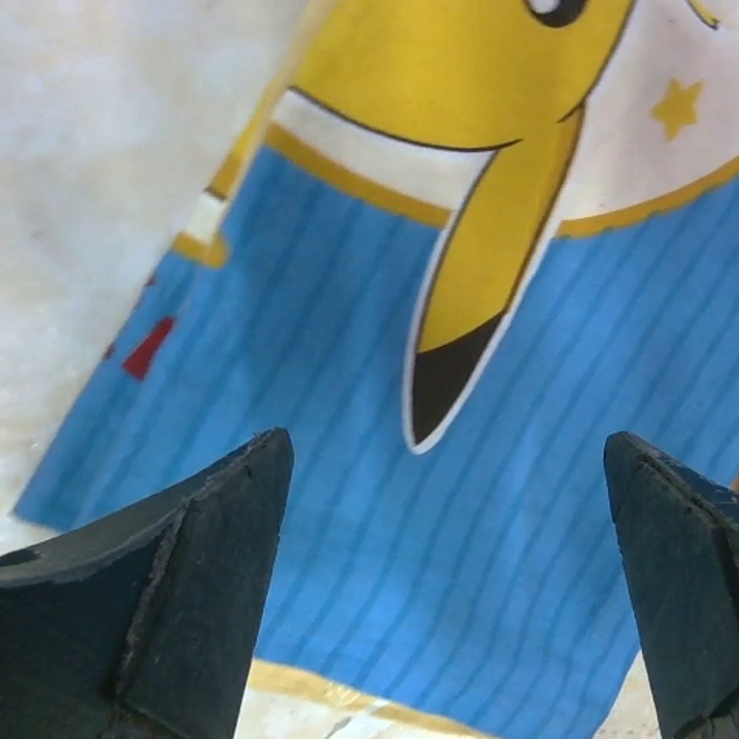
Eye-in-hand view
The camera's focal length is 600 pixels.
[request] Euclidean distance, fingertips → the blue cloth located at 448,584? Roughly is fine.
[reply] The distance separating the blue cloth located at 448,584 from the fingertips is 7 cm.
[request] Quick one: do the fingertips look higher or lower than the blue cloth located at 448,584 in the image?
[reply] The fingertips are higher in the image.
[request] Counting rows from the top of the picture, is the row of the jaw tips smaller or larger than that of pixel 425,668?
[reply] The row number is smaller for the jaw tips.
